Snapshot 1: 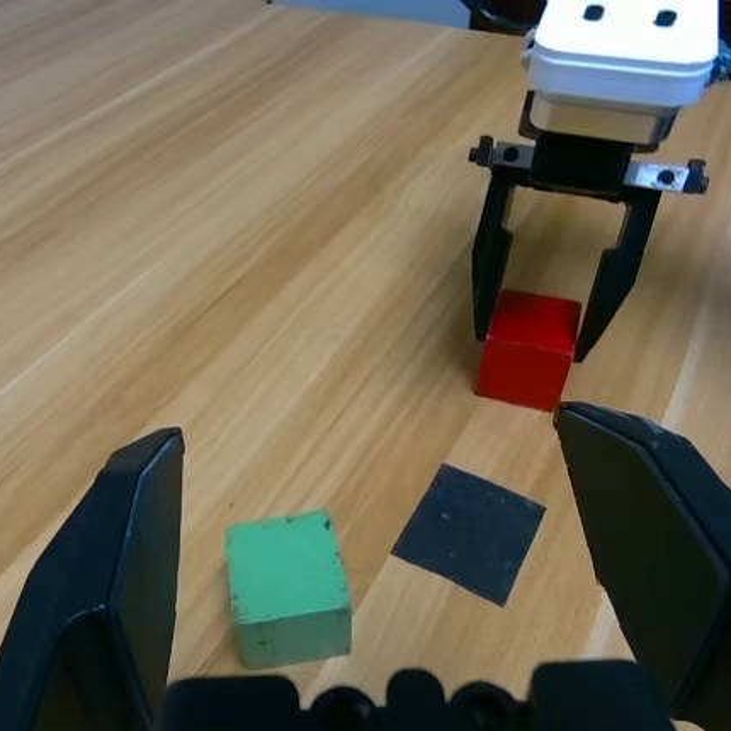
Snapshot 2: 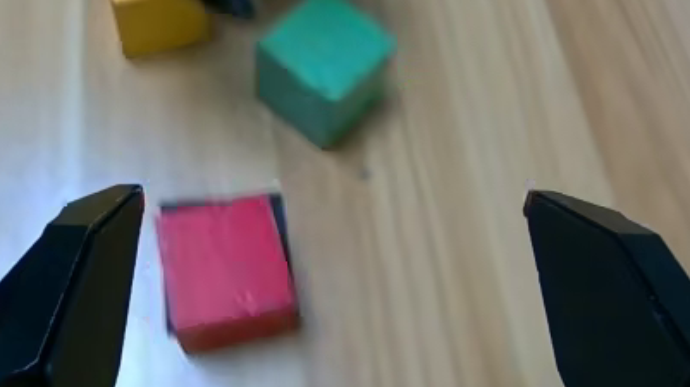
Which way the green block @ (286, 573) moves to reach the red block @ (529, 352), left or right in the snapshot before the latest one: right.
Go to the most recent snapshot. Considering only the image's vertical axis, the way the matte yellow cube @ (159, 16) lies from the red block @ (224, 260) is up.
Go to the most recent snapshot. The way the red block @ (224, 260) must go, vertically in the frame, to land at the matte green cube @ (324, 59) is up.
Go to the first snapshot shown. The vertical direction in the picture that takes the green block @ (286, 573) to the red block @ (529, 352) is up.
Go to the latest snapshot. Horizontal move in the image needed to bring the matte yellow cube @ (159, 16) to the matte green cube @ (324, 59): right.
